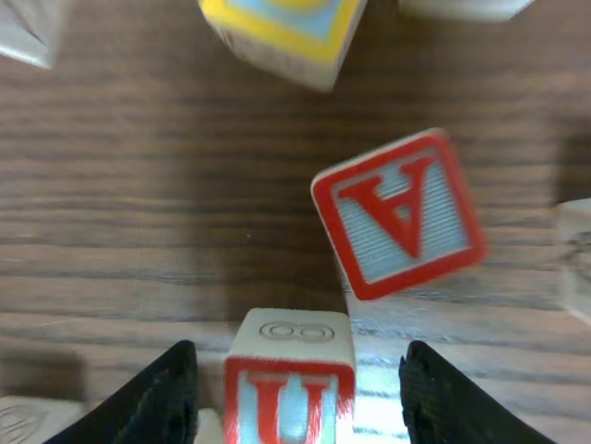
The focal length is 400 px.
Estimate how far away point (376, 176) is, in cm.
8.1
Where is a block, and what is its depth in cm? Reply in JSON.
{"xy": [291, 359], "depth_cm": 8.9}
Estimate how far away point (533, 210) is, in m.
0.110
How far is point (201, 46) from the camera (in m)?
0.110
